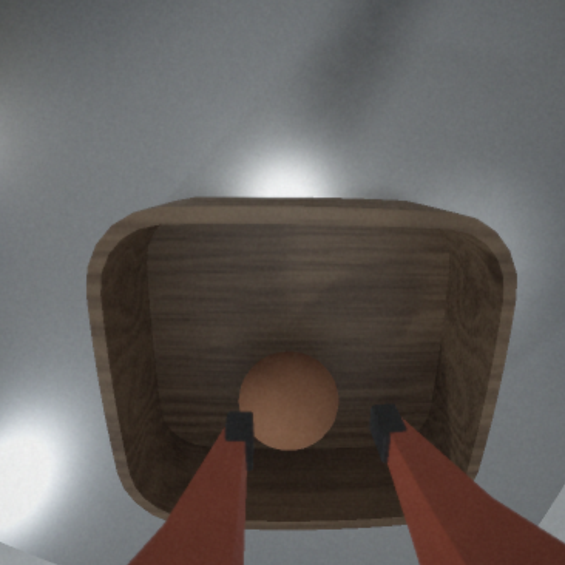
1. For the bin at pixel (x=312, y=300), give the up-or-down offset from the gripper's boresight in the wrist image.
Up by 0.5 in.
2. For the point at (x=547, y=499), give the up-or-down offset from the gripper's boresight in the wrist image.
Down by 4.8 in.
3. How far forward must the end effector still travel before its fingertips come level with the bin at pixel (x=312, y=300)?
Around 2.8 in.
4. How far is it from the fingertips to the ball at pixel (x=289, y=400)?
Around 1.4 in.
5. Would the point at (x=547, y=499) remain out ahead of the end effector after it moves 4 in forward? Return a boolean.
False
